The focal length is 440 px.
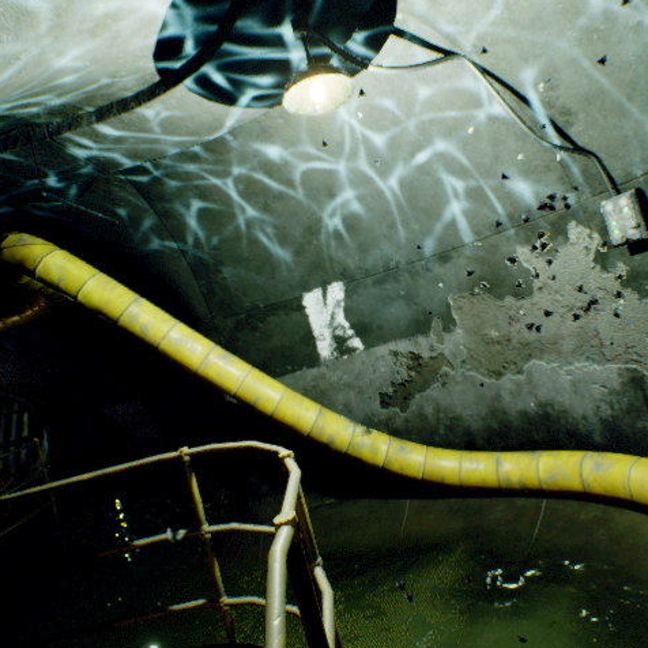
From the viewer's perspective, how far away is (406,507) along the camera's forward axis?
537cm

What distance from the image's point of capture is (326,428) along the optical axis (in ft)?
16.9

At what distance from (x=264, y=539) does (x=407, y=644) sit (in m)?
2.53

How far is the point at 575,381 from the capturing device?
4263 mm

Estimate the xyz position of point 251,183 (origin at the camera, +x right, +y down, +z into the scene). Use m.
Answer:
(-0.80, -1.60, 4.96)

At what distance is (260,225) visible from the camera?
5423 mm

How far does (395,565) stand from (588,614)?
1928 millimetres

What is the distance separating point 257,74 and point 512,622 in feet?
15.8

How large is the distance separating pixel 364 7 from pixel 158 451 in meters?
11.0

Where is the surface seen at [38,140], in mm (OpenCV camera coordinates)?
(-2216, -1450, 3603)

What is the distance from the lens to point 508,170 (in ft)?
13.1

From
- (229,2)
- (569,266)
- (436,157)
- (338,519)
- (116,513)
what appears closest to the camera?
(229,2)

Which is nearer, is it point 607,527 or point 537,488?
point 607,527

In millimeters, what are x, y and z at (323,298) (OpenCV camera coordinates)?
(16, -351, 5839)

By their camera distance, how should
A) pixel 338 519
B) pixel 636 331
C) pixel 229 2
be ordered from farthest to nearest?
pixel 338 519
pixel 636 331
pixel 229 2

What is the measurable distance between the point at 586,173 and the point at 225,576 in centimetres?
584

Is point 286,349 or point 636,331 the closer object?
point 636,331

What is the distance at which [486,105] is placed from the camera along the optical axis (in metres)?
3.59

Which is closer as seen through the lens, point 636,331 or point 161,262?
point 636,331

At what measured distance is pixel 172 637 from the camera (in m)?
4.96

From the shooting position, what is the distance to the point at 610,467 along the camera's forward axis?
150 inches

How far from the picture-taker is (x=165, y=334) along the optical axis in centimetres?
497

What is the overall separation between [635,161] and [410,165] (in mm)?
2075
